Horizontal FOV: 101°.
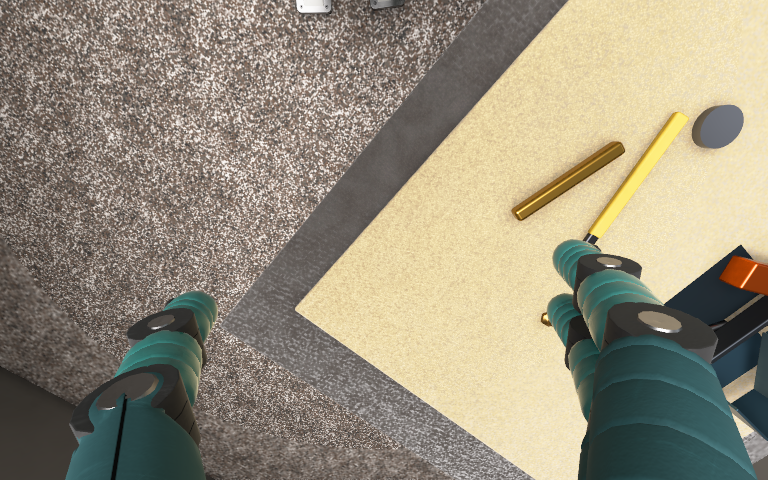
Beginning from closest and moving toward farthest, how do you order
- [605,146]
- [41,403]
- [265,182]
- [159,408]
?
[159,408] → [605,146] → [265,182] → [41,403]

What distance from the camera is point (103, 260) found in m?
1.140

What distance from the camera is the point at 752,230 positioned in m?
0.382

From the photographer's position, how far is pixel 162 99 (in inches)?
38.37

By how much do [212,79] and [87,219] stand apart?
664 mm

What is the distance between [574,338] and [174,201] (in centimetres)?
125.2

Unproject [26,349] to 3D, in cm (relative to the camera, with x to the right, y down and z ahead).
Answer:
(-141.5, 43.3, 125.6)

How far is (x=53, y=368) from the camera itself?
1.286m

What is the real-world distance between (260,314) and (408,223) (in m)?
0.231

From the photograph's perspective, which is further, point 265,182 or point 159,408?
point 265,182

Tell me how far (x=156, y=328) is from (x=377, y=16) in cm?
105.5

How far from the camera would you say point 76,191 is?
41.76 inches

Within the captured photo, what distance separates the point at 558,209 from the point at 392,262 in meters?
0.205

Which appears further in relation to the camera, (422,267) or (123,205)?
(123,205)

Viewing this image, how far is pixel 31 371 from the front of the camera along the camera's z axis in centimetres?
128.9

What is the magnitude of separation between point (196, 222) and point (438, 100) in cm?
104.2

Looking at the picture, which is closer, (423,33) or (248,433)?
(423,33)

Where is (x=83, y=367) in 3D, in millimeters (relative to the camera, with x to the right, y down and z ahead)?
(-1218, 517, 1286)

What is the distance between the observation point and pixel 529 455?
0.497 metres

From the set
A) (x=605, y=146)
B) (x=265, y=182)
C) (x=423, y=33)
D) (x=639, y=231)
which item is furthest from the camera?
(x=265, y=182)

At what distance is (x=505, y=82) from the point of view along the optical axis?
0.328 m

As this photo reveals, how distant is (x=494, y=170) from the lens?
356 mm

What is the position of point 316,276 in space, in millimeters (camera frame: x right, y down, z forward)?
(-86, 46, 404)
